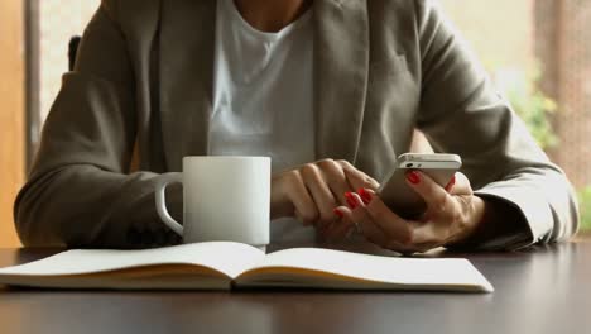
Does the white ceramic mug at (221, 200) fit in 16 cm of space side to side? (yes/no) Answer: yes
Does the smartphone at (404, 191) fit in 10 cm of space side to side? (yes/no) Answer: yes
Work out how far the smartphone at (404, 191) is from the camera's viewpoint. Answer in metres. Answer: 1.499 m
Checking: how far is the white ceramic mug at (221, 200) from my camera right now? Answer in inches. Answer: 57.8 in
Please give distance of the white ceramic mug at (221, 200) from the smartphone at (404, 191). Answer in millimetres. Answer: 195 mm
